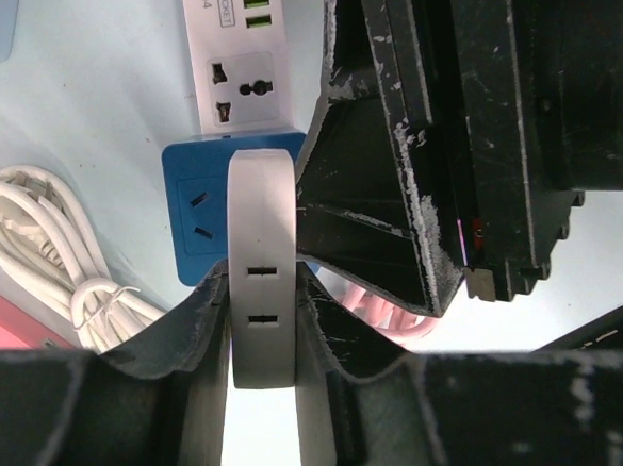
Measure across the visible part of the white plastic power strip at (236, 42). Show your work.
True size ≈ 4.8 cm
Edges: (190, 48), (285, 37)
Size in the image = √((285 - 190)² + (48 - 37)²) = 96 px
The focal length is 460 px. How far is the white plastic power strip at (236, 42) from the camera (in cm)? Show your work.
Distance = focal length × true size / size in the image = 460 × 4.8 / 96 = 23.0 cm
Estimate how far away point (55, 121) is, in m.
0.273
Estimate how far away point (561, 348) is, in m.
0.282
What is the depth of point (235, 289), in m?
0.117
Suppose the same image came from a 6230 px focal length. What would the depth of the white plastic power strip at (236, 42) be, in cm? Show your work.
Distance = focal length × true size / size in the image = 6230 × 4.8 / 96 = 311.5 cm
